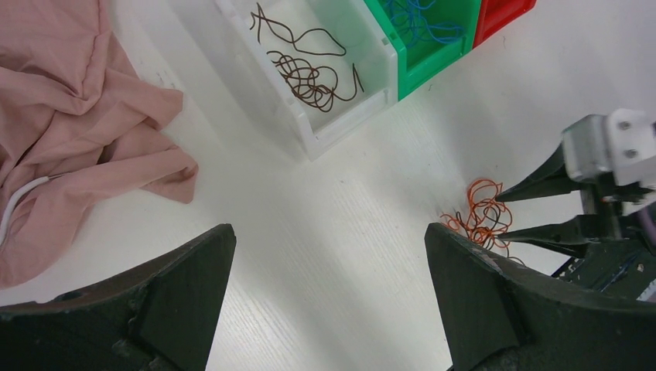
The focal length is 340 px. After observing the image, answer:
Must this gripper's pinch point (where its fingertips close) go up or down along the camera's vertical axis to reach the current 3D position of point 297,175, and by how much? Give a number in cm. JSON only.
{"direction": "up", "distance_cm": 3.1}

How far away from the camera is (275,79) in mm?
293

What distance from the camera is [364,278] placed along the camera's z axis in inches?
15.21

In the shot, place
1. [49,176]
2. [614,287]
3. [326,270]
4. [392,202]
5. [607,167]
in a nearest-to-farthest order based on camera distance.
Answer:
[607,167] < [49,176] < [326,270] < [392,202] < [614,287]

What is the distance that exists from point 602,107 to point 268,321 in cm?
55.6

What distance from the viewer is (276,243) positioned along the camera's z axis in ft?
1.19

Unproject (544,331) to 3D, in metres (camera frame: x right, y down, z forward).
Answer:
(0.042, 0.029, 0.066)

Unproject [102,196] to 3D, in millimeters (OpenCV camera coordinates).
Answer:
(-199, 9, 286)

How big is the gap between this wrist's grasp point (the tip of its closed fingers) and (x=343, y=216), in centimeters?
23.5

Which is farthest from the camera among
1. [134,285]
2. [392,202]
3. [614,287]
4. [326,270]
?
[614,287]

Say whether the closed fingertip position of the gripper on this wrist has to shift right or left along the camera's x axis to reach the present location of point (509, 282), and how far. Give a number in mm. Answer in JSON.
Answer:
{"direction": "right", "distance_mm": 45}

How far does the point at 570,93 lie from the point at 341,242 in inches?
15.79

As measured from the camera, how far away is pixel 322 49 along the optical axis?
1.251 ft

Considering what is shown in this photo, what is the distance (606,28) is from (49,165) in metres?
0.73

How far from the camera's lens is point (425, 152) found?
414 mm

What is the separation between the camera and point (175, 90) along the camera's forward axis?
1.030 ft

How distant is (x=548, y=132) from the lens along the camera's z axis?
0.47 metres

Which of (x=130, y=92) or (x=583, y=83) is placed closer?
(x=130, y=92)

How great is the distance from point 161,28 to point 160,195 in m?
0.17

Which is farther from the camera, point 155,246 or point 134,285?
point 155,246

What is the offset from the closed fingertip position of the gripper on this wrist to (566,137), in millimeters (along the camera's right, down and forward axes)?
(170, -54, 90)

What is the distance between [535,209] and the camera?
0.45 metres

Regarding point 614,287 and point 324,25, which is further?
point 614,287

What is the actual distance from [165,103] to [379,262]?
0.918ft

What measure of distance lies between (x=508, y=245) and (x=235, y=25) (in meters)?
0.41

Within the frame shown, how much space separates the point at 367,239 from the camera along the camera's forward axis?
389 millimetres

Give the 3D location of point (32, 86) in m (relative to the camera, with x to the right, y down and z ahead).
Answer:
(-0.223, -0.074, 0.245)
